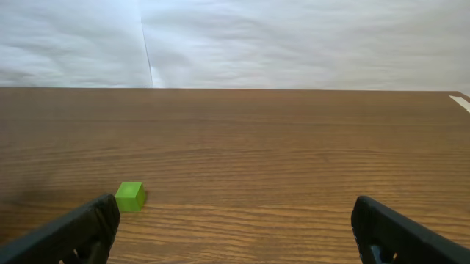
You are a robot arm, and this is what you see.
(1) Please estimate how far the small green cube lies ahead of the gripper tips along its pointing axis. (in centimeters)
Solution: 14.4 cm.
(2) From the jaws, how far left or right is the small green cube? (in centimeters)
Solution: Left by 12.8 cm.
